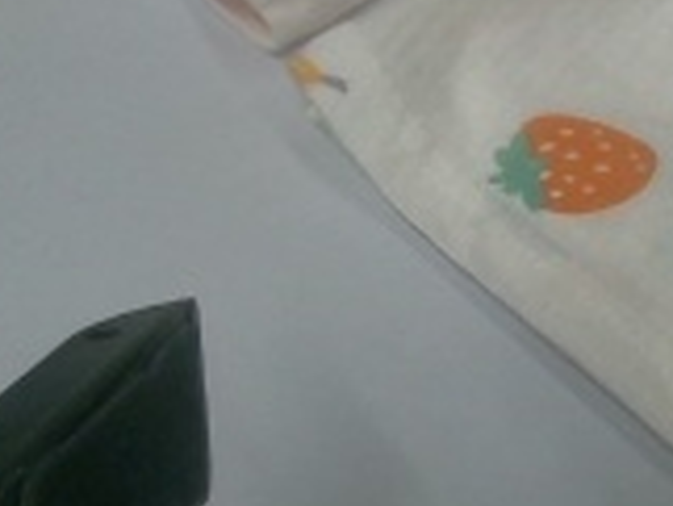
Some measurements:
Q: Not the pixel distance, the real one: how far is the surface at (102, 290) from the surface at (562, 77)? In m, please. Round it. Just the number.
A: 0.10
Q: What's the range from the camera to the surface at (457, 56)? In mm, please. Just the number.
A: 196
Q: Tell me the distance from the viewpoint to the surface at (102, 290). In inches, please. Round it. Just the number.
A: 7
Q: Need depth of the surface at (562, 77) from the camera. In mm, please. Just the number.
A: 187
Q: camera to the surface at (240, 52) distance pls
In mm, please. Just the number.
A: 206
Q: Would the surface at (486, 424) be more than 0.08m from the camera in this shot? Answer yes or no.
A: yes
